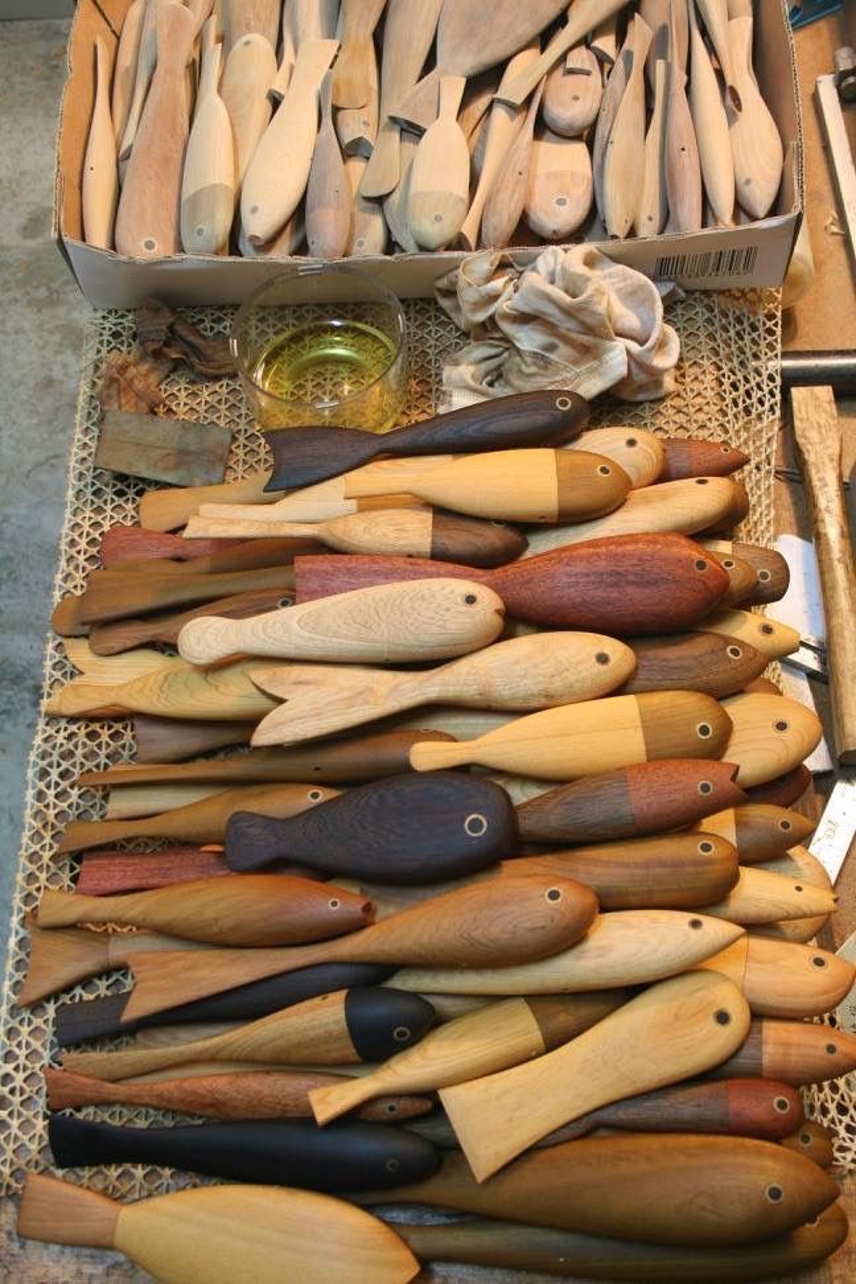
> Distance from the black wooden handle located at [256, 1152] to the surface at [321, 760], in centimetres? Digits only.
17.8
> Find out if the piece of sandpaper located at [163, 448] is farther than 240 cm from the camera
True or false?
false
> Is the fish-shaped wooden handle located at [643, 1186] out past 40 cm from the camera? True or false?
true
